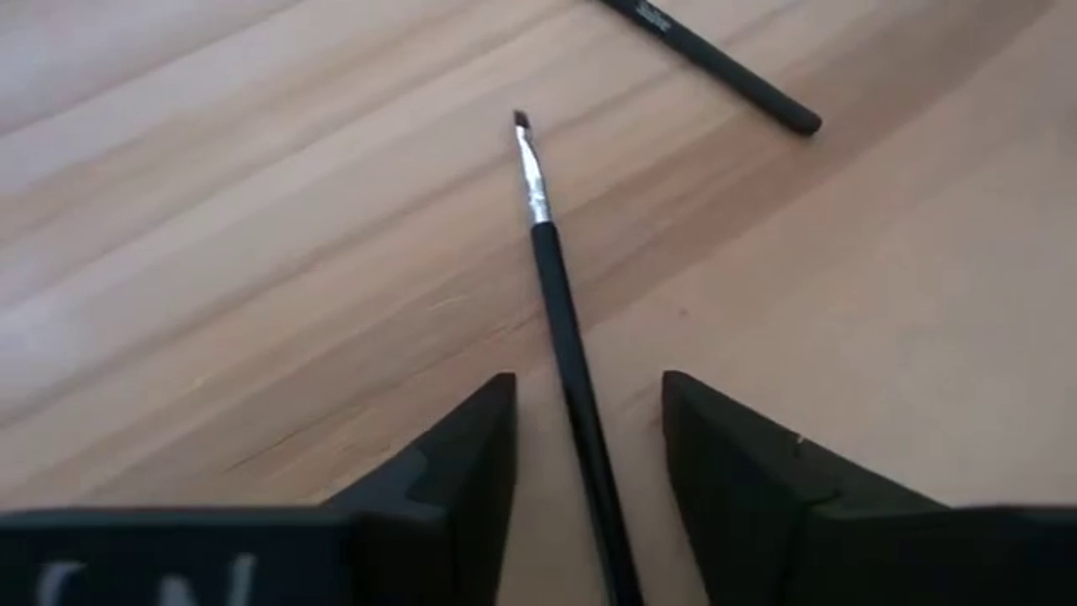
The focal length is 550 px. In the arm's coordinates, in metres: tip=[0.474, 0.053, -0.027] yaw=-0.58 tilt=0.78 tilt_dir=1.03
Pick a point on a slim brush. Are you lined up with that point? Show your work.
Slim brush: at (556, 303)
Where the gripper would land, going straight down: (593, 403)
Gap right in the image ≈ -0.007 m
Gap up in the image ≈ 0.009 m
Image right, in the arm's axes = (cos(yaw), sin(yaw)) = (cos(-0.58), sin(-0.58)) = (0.836, -0.548)
Image up, in the arm's axes = (-sin(yaw), cos(yaw)) = (0.548, 0.836)
Move = gap right × image right + gap up × image up = -0.007 × (0.836, -0.548) + 0.009 × (0.548, 0.836) = (-0.001, 0.011) m
New position = tip + move = (0.474, 0.053) + (-0.001, 0.011) = (0.473, 0.064) m
Distance to move = √((-0.001)² + 0.011²) = 0.011 m
Lined up (within 0.02 m)? 0.011 < 0.02, so yes
